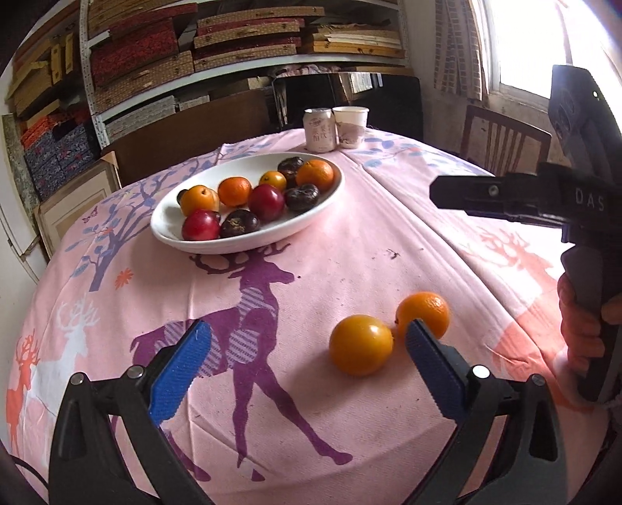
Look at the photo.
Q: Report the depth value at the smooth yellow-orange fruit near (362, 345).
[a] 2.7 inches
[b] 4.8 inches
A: [b] 4.8 inches
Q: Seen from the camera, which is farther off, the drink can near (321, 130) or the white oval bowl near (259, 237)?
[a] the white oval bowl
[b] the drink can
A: [b] the drink can
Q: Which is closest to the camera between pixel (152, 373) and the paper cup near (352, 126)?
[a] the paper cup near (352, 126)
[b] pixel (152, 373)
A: [b] pixel (152, 373)
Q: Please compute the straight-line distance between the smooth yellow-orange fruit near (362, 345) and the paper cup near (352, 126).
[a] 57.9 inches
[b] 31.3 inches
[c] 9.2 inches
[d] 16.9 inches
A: [d] 16.9 inches
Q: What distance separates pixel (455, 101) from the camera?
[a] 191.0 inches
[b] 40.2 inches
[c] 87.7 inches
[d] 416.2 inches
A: [b] 40.2 inches
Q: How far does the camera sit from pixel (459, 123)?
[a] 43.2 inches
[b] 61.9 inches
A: [a] 43.2 inches
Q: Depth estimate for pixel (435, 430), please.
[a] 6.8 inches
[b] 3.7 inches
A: [b] 3.7 inches
